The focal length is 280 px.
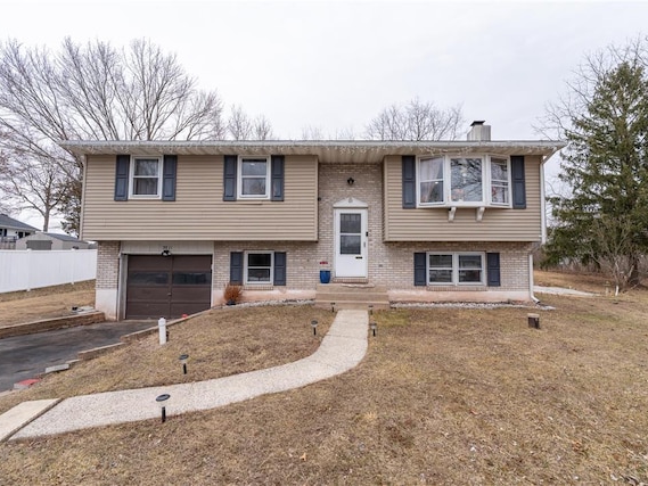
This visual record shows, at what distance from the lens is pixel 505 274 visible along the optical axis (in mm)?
8802

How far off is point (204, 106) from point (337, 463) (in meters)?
21.4

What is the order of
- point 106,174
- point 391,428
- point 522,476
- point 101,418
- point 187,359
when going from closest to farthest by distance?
point 522,476
point 391,428
point 101,418
point 187,359
point 106,174

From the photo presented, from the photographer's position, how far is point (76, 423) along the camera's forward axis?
130 inches

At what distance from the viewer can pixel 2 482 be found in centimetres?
250

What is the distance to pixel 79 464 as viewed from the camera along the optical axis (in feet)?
8.67

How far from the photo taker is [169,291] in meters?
9.49

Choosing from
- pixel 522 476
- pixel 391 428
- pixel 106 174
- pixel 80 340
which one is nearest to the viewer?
pixel 522 476

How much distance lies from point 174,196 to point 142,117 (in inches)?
502

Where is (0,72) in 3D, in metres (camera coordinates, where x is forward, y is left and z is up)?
(14.23, 15.36, 8.15)

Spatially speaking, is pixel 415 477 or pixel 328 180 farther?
pixel 328 180

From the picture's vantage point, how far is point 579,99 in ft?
50.3

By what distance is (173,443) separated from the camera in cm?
283

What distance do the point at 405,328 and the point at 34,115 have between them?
804 inches

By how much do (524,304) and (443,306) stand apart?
2.66m

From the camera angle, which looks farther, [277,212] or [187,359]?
[277,212]

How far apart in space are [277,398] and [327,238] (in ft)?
20.2

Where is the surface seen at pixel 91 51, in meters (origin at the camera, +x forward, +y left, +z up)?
(15.92, 12.53, 10.37)

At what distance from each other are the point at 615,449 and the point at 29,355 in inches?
384

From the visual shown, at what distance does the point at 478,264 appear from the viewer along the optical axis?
29.5 feet

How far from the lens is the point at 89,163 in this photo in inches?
356

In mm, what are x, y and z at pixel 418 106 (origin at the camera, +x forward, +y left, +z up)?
(20924, -7201, 10354)
